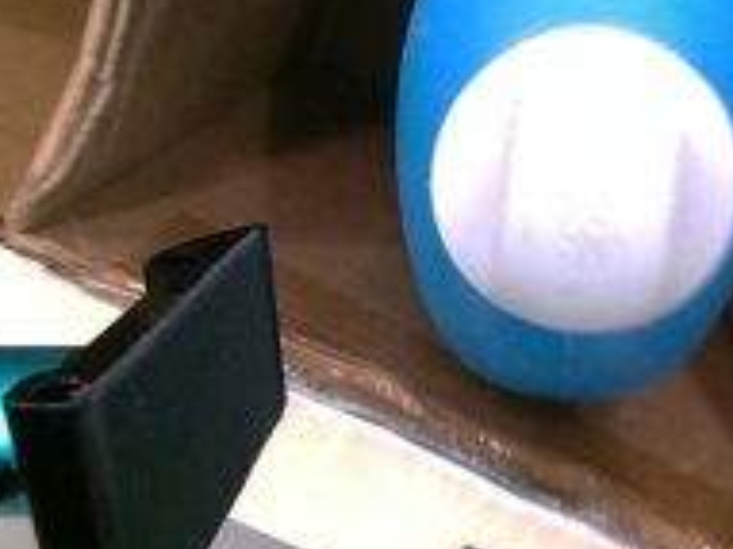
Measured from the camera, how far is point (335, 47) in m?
0.286

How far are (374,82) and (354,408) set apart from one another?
0.176 m

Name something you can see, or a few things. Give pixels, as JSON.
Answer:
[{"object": "blue bottle", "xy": [589, 205]}]

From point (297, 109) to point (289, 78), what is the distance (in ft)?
0.077

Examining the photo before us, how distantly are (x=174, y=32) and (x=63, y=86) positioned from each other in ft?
0.148

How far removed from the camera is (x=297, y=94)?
25.3 cm

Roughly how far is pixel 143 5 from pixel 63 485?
0.080 meters

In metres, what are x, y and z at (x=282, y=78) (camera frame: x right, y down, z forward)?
(-0.024, -0.059, 0.259)

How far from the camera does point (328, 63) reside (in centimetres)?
28.7

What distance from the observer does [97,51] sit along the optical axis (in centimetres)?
12.3

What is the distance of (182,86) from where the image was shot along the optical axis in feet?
0.545

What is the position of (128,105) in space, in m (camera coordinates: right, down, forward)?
(-0.037, -0.027, 0.143)

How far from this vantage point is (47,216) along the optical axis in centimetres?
13.8

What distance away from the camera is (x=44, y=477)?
70mm

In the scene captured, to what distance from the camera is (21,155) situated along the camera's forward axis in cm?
15.2
